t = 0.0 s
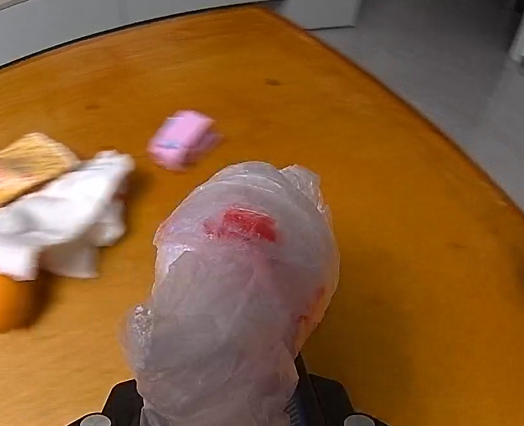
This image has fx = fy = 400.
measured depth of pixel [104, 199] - 25.7 cm.
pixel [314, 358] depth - 23.2 cm.
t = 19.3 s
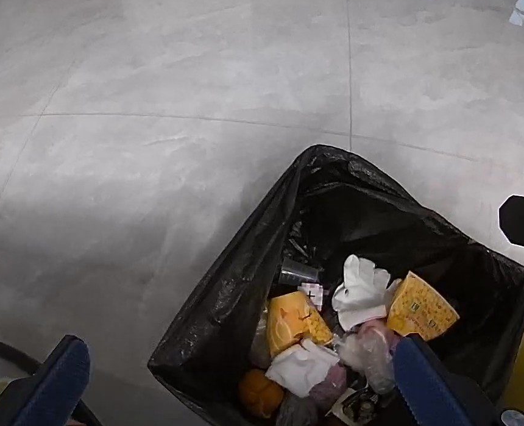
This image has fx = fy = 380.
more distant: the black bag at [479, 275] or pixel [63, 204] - Pixel [63, 204].
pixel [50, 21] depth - 104.7 cm.
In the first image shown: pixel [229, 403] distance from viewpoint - 7.4 cm.
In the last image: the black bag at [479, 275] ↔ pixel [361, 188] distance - 18.0 cm.
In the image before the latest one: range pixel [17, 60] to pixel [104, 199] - 101.5 cm.
